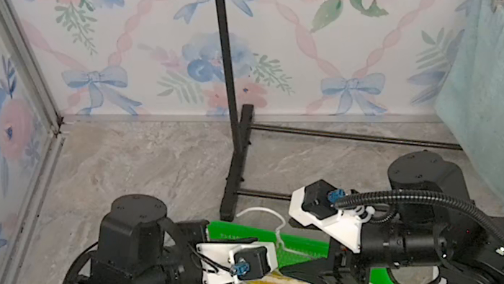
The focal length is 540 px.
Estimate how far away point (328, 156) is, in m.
1.172
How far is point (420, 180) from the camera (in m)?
0.517
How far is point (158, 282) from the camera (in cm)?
58.7
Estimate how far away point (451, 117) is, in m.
1.093
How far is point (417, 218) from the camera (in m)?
0.540
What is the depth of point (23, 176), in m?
1.159
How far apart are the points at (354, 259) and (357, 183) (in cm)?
54.5
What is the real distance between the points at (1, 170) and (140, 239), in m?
0.674
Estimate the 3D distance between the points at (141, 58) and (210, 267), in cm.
66.3
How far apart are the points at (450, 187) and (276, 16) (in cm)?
67.0
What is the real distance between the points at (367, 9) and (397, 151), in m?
0.315
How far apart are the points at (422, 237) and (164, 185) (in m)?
0.680
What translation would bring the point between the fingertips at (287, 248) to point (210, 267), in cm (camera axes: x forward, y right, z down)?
-4.0, -9.1, 1.7
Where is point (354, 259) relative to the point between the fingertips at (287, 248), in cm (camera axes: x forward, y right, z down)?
-7.7, 7.2, 0.2
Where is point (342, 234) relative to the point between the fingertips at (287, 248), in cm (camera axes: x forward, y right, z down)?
-9.3, 5.7, -2.7
